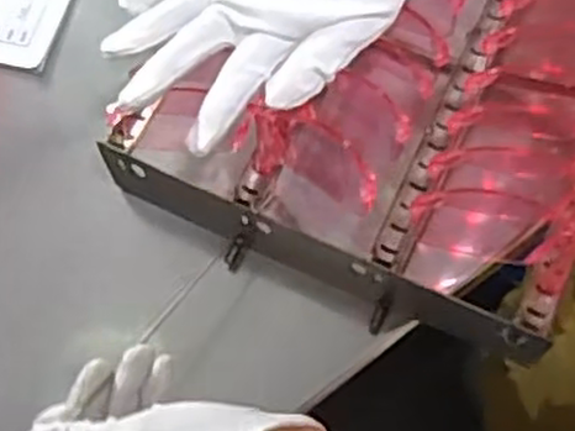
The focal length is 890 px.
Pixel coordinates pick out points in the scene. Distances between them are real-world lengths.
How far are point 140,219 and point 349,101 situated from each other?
0.479 feet

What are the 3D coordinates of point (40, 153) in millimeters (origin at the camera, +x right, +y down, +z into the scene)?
(-152, -38, 546)

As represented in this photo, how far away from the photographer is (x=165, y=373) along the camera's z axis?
0.407 meters

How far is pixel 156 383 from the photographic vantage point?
406 millimetres

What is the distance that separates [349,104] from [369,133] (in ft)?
0.067

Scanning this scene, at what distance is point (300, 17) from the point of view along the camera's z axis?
0.412 m

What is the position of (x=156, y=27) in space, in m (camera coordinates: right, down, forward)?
(-0.065, -0.093, 0.435)

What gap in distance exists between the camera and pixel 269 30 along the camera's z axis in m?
0.417

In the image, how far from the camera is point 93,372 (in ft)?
1.357

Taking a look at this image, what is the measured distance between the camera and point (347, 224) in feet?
1.652

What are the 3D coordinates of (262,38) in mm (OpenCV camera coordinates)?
(-12, -84, 418)

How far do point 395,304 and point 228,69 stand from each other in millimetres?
155

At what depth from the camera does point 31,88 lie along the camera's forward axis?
1.801ft

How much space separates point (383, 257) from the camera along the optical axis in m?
0.436

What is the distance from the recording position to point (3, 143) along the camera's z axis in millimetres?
546
